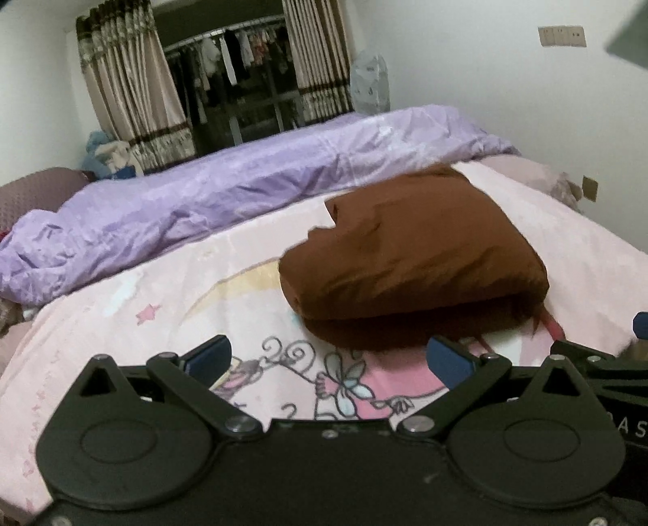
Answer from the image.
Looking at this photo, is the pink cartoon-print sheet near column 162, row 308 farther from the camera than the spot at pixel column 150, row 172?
No
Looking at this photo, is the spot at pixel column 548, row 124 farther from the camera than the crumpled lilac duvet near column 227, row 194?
Yes
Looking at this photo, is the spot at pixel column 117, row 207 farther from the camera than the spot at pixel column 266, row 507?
Yes
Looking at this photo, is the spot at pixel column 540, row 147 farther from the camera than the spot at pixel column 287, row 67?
No
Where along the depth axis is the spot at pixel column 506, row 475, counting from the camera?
39 millimeters
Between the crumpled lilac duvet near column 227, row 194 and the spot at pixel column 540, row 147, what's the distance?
1387 millimeters
